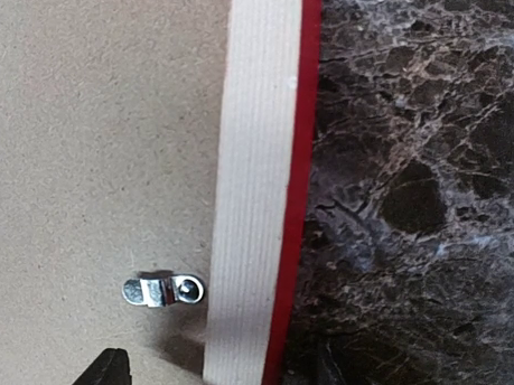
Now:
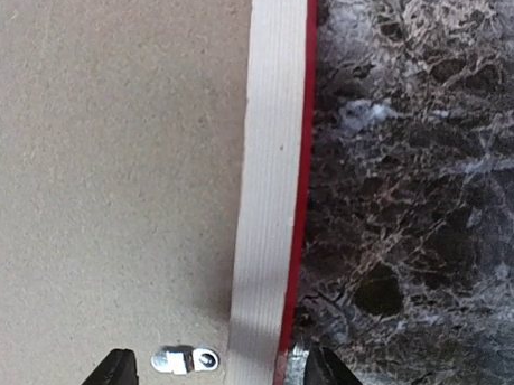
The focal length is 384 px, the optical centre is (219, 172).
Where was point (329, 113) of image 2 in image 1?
out of view
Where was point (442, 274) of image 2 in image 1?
[496, 179]
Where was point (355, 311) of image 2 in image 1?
[383, 228]
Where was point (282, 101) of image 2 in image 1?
out of view
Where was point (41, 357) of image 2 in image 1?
[11, 293]
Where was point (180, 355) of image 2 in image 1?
[157, 283]
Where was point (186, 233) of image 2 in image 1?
[164, 119]
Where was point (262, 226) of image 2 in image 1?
[255, 91]
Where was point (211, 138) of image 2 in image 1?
[195, 0]
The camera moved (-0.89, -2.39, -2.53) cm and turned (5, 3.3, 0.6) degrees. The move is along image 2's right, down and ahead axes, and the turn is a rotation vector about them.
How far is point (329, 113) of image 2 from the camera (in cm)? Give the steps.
Same point in image 1: out of view, so can't triangulate
Estimated depth ≈ 11.3 cm
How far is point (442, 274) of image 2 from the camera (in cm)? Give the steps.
Same point in image 1: (496, 179)
Lens distortion: too large to triangulate
Estimated depth ≈ 10.1 cm
